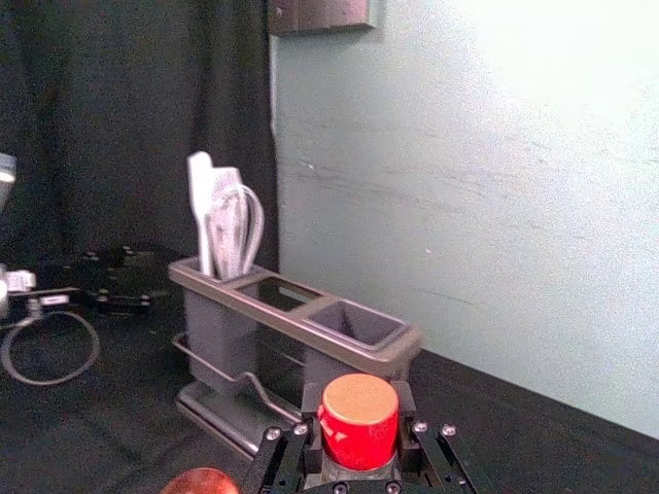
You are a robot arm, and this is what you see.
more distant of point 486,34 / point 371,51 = point 371,51
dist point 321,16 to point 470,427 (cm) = 78
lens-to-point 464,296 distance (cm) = 83
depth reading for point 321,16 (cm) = 82
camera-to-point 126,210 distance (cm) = 88
